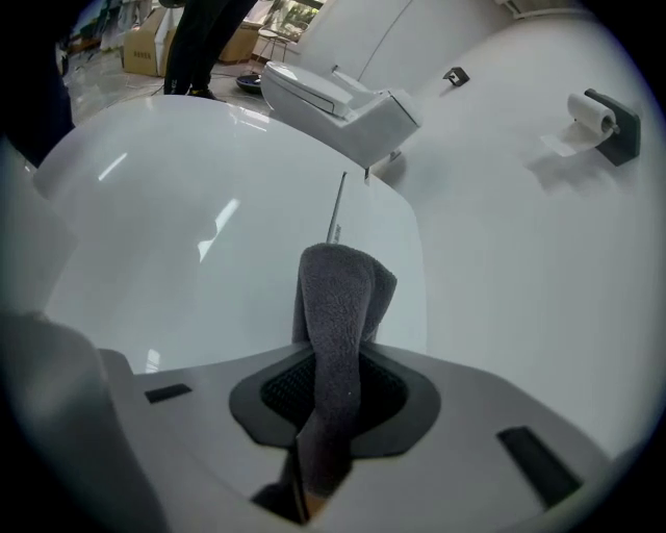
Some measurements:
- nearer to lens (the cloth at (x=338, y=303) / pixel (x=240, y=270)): The cloth at (x=338, y=303)
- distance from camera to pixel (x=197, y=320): 92 mm
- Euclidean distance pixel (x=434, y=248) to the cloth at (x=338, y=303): 393 mm
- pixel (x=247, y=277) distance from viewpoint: 121 mm
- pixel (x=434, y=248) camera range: 381 mm
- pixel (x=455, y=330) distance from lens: 255 mm
